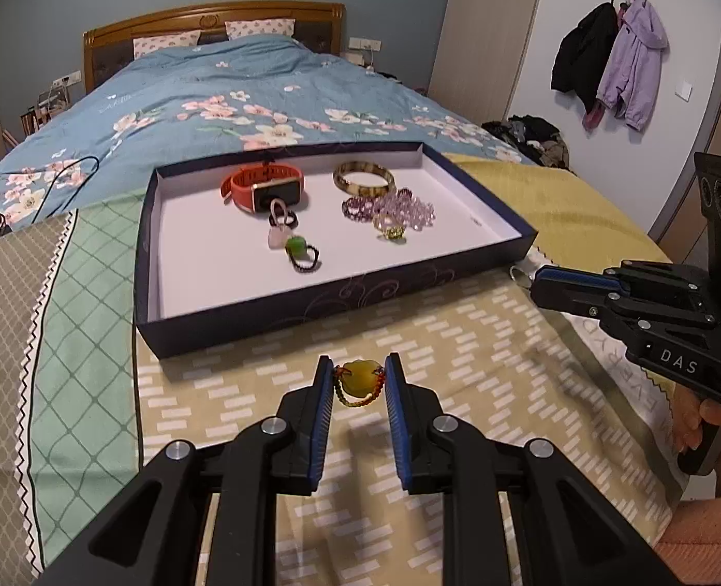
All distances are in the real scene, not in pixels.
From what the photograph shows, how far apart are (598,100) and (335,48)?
1.694m

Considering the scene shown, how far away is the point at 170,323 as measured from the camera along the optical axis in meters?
0.134

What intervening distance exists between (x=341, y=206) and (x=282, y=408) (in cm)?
21.0

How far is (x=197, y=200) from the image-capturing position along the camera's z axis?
0.819 feet

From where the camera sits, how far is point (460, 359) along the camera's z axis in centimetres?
18.2

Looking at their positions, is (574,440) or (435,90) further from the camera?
(435,90)

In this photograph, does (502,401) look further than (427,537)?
Yes

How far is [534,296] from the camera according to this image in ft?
0.537

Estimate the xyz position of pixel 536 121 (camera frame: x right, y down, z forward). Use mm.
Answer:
(987, -944, 1386)

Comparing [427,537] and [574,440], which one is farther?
[574,440]

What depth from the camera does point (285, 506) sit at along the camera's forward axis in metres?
0.113

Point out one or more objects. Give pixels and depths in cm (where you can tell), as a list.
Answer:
- small black ring (289,219)
- dark purple bead bracelet (362,206)
- pale lilac bead bracelet (408,207)
- red-and-gold beaded cord (358,387)
- shallow dark-blue tray (302,306): 16.9 cm
- orange smartwatch (264,185): 23.2 cm

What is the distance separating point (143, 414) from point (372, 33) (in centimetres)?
259.2

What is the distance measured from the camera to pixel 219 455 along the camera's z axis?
0.236 ft

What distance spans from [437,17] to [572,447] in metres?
2.858

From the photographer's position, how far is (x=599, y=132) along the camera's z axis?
114.4cm

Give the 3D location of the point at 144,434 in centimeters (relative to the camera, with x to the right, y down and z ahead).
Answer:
(-10.5, 7.0, 11.8)

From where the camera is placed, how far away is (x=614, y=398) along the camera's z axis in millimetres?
170
